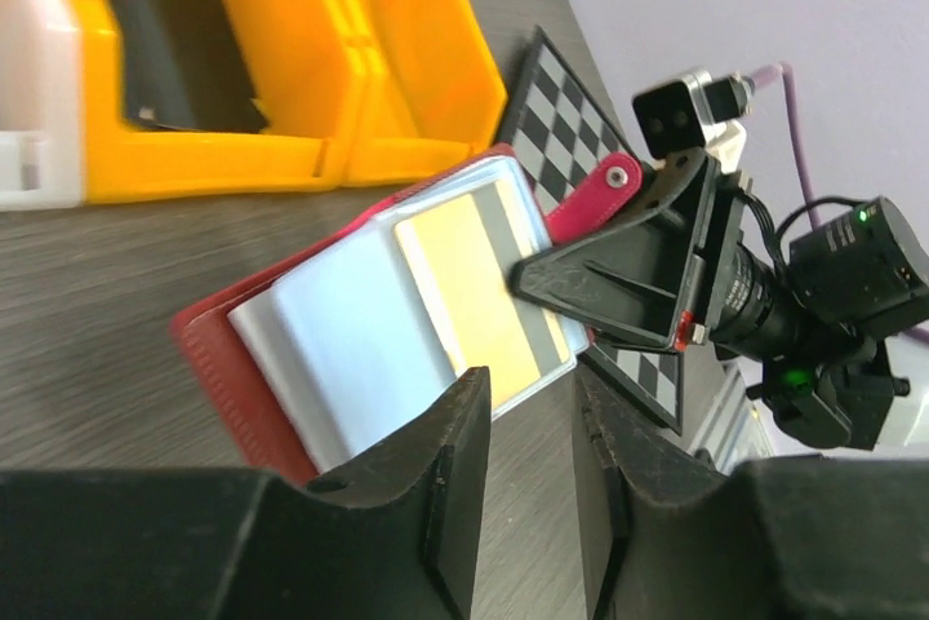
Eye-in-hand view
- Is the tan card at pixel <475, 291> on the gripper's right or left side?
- Left, as far as I can tell.
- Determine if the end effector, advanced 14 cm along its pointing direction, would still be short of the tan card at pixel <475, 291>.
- no
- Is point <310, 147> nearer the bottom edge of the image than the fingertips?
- No.
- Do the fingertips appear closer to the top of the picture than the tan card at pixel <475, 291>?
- No.
